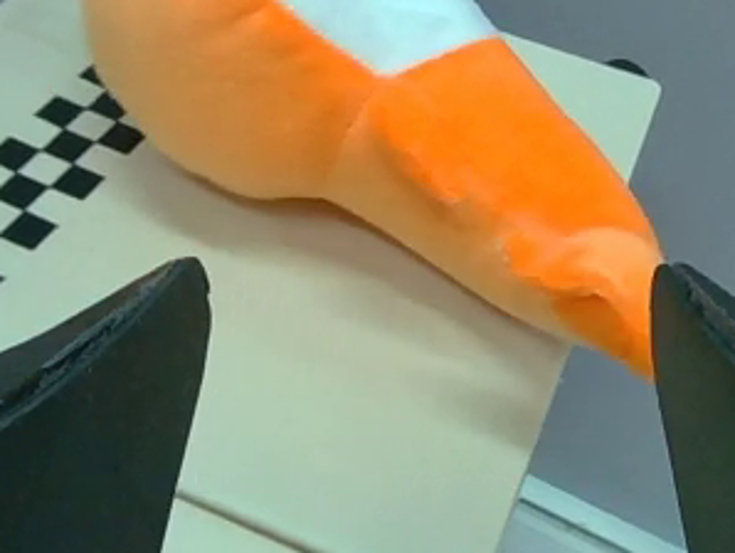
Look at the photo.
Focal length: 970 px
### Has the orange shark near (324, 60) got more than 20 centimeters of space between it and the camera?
yes

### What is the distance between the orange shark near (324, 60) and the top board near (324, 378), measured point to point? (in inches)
Close to 4 inches.

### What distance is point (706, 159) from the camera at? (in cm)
It's 48 centimeters away.

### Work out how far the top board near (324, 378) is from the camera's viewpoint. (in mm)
Looks like 277 millimeters.

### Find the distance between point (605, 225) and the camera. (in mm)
The camera is 258 millimeters from point (605, 225).

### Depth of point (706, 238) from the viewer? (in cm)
It's roughly 51 centimeters from the lens.

